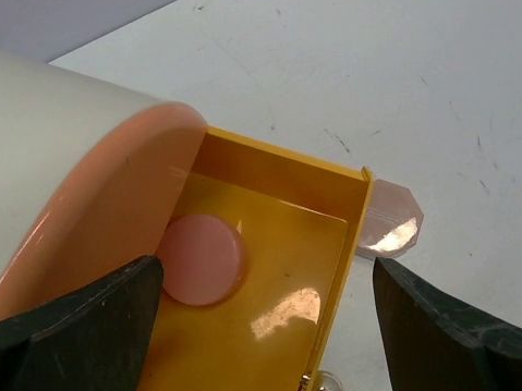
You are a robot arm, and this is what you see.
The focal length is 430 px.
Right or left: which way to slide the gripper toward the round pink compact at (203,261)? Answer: left
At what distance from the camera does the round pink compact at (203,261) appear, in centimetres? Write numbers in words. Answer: twenty-six centimetres
